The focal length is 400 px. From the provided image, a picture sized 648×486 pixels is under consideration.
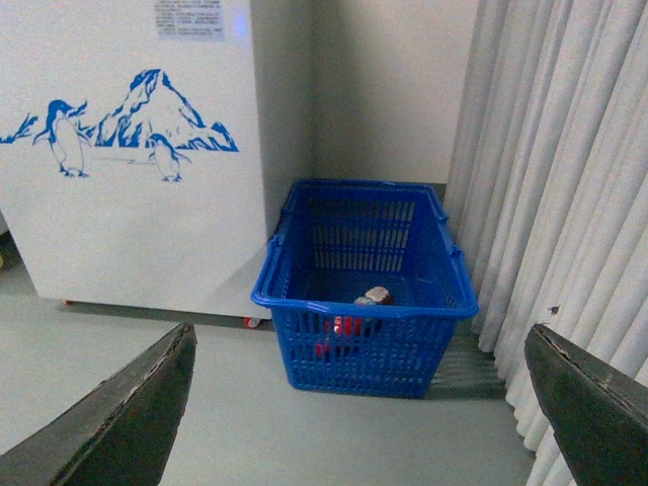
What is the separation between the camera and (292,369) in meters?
0.739

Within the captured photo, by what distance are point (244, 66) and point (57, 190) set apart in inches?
16.82

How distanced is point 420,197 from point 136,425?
0.889m

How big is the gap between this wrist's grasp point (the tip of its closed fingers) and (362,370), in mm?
658

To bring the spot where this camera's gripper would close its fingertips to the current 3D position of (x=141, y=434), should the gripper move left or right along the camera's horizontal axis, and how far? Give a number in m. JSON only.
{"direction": "left", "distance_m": 0.043}

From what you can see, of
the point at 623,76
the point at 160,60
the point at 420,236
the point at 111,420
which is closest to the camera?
the point at 111,420

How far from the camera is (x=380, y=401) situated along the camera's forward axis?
0.756 meters

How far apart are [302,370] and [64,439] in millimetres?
703

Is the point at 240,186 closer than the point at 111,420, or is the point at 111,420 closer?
the point at 111,420

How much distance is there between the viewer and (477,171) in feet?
2.723

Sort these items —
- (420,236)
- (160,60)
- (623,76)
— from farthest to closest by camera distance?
(420,236) → (160,60) → (623,76)

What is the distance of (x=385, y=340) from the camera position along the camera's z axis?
0.673 metres

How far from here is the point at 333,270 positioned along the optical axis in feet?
3.420

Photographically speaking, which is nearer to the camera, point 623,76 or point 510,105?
point 623,76

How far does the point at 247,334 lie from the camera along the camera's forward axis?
880 millimetres

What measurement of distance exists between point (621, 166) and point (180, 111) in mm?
593

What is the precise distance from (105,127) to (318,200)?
0.460 m

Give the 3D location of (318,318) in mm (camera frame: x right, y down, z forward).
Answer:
(-10, 117, 671)

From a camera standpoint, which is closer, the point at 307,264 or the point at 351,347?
the point at 351,347

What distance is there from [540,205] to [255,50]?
19.12 inches

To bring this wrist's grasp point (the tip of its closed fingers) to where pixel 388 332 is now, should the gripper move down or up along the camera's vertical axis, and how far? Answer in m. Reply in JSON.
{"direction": "down", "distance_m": 0.116}

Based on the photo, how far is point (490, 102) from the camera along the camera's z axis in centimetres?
75.7

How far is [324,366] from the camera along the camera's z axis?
729mm

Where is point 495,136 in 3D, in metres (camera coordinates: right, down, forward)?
(0.316, -0.207, 0.741)

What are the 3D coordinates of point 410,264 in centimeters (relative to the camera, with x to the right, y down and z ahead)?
(21.0, 4.1, 98.5)

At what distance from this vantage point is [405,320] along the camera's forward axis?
24.71 inches

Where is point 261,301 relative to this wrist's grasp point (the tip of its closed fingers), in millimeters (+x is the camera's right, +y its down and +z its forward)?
(-102, 58, 509)
